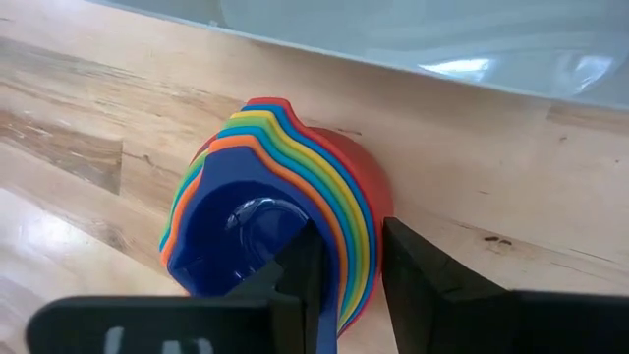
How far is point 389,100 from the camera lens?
145mm

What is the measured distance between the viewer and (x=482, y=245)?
140 millimetres

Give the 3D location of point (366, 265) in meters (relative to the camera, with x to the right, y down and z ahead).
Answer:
(0.014, 0.027, 0.100)

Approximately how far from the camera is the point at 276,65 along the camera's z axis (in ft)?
0.540

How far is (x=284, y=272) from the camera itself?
0.225 ft

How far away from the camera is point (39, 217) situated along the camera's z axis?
0.281 meters

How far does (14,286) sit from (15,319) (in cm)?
4.0

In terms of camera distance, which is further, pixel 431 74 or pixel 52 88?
pixel 52 88

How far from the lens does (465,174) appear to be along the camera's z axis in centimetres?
13.8

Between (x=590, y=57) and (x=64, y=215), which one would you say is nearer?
(x=590, y=57)

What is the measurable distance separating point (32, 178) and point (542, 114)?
14.46 inches

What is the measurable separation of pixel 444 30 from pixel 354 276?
0.105m

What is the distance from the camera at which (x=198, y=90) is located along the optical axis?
188 mm

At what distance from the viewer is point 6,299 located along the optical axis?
332 millimetres

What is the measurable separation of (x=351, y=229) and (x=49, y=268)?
1.070 ft

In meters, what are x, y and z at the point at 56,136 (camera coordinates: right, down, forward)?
(-0.208, -0.034, 0.251)

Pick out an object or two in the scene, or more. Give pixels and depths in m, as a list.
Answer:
- dark blue cup [241,241]: 0.122 m

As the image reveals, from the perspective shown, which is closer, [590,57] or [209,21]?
[590,57]
